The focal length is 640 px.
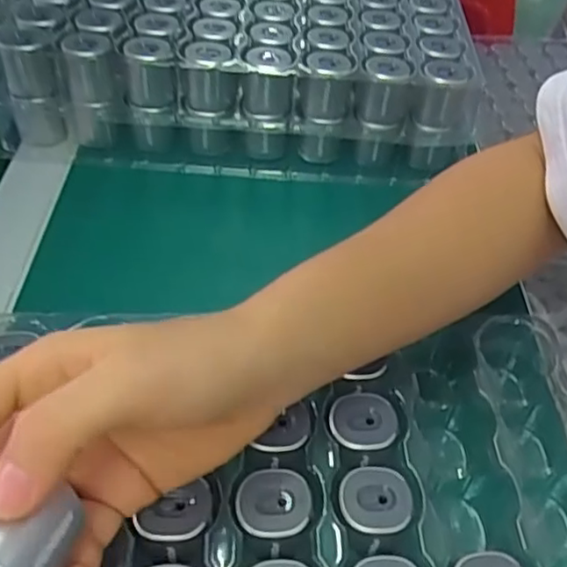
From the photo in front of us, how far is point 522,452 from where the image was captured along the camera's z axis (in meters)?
0.317

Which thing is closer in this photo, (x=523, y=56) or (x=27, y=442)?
(x=27, y=442)

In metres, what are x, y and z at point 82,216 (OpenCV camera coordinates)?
(-0.151, -0.051, 0.494)

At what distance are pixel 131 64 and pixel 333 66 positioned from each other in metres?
0.133

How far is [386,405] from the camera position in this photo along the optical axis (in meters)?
0.290

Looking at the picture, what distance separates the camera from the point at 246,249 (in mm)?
528

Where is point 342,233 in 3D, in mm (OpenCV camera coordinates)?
(48, -41, 515)

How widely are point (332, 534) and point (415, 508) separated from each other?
0.036m

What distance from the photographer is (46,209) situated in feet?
1.601

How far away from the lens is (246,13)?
0.462 meters

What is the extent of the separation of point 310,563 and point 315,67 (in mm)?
302

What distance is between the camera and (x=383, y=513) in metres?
0.256

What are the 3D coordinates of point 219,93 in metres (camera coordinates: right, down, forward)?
(-0.043, -0.130, 0.438)

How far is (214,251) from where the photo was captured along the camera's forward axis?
52.9 centimetres

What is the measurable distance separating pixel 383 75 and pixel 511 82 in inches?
21.44

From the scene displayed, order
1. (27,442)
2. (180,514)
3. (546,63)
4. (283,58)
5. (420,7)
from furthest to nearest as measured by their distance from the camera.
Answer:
1. (546,63)
2. (420,7)
3. (283,58)
4. (180,514)
5. (27,442)

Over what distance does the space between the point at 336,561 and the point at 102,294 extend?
36.7 centimetres

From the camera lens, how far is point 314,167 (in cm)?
46.5

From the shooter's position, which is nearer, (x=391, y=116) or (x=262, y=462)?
(x=262, y=462)

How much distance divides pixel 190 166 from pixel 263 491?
0.856 feet

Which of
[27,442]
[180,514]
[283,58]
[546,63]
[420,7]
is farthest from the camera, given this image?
[546,63]

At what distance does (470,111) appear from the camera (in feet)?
1.419

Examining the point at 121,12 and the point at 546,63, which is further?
the point at 546,63
